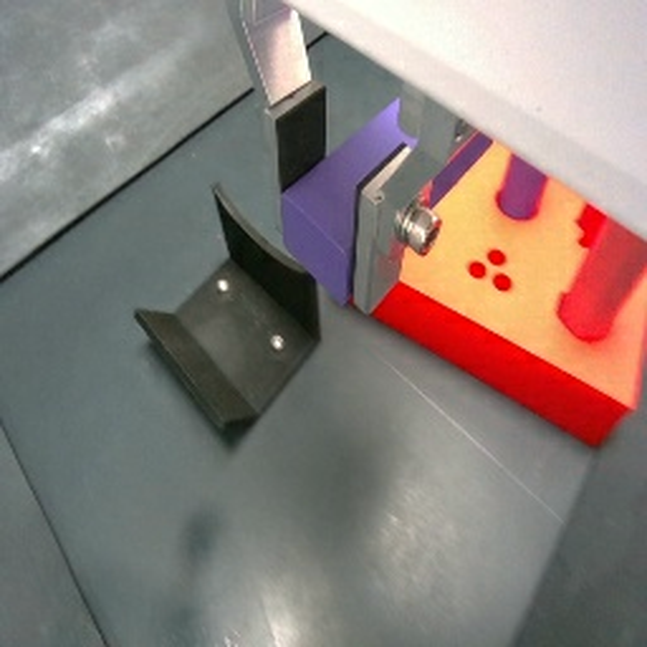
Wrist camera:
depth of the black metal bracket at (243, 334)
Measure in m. It's 0.352 metres away.
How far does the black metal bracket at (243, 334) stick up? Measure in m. I'd say 0.057 metres.
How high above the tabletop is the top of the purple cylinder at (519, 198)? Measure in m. Its top is 0.084 metres up.
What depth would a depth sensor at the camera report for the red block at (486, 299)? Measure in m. Maybe 0.301 metres.
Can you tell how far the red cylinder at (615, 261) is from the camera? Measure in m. Estimated at 0.237 metres.
